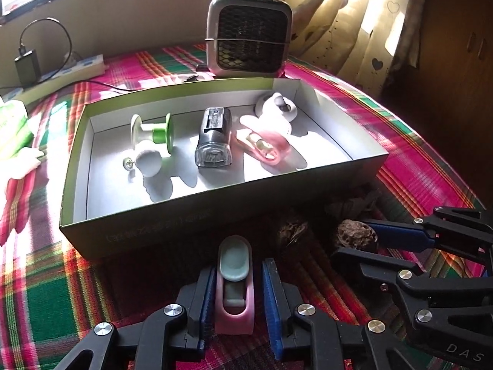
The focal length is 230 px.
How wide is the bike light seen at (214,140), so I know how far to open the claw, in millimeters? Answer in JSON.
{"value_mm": 24}

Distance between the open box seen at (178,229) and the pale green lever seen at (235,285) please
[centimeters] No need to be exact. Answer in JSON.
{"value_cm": 5}

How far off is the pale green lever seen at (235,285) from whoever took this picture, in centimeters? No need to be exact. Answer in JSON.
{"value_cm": 10}

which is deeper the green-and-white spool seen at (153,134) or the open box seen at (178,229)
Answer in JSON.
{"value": "green-and-white spool"}

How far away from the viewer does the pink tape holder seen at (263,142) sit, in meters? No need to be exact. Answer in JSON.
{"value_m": 0.17}

